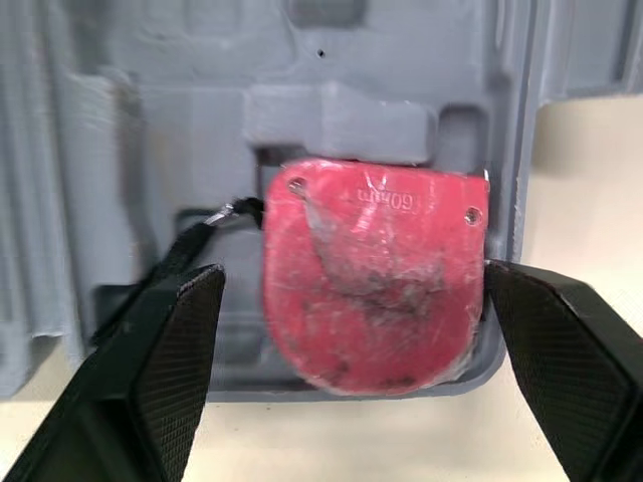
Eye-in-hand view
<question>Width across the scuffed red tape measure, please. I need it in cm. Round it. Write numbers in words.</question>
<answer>Five centimetres</answer>
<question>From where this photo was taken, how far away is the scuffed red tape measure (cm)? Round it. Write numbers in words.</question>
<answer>Nine centimetres</answer>
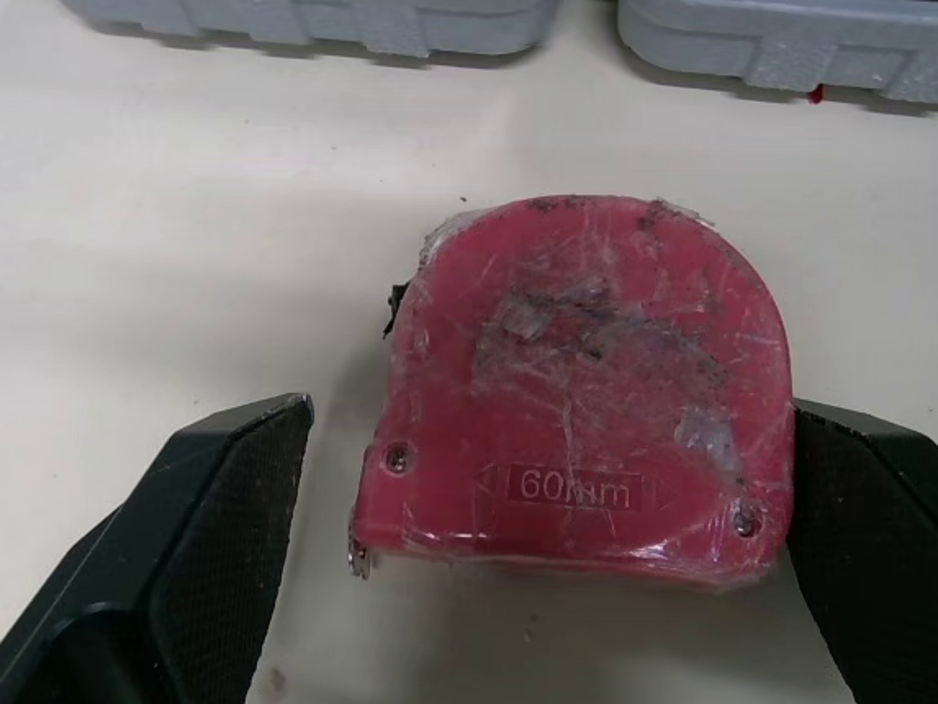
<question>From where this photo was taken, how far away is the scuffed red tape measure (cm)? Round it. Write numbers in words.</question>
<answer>Eight centimetres</answer>
